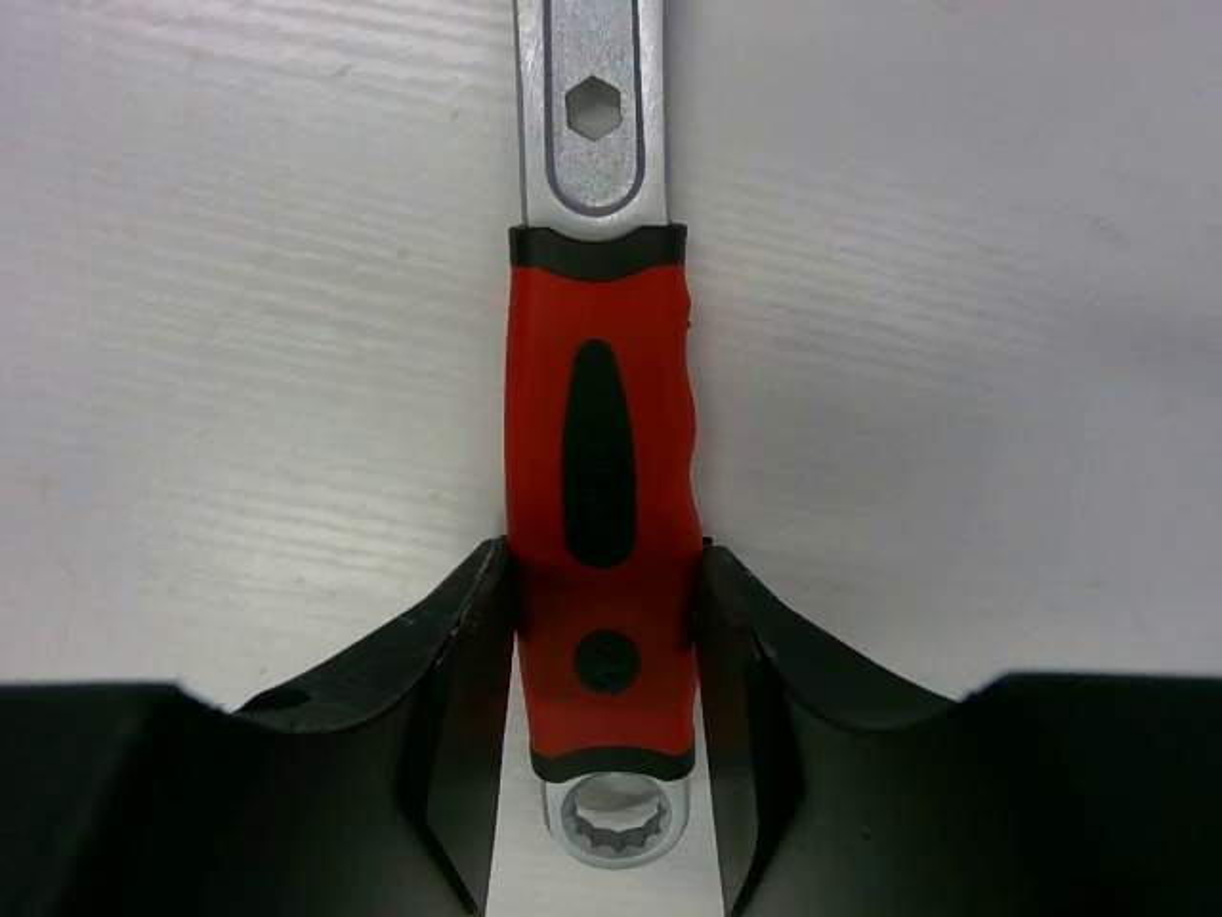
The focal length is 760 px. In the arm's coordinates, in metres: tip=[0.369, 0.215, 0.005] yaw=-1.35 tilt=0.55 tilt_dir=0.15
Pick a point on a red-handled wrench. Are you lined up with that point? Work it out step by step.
Red-handled wrench: pixel (600, 411)
Going straight down, the gripper lands at: (604, 560)
Error right in the picture: about -0.001 m
Error up in the picture: about 0.034 m
Picture right, in the arm's axes = (cos(yaw), sin(yaw)) = (cos(-1.35), sin(-1.35)) = (0.219, -0.976)
Picture up, in the arm's axes = (-sin(yaw), cos(yaw)) = (0.976, 0.219)
Move = error right * picture right + error up * picture up = -0.001 * (0.219, -0.976) + 0.034 * (0.976, 0.219) = (0.033, 0.008) m
New position = tip + move = (0.369, 0.215) + (0.033, 0.008) = (0.402, 0.223) m
Distance to move = sqrt(0.033^2 + 0.008^2) = 0.034 m
Lined up (within 0.02 m)? 0.034 >= 0.02, so no
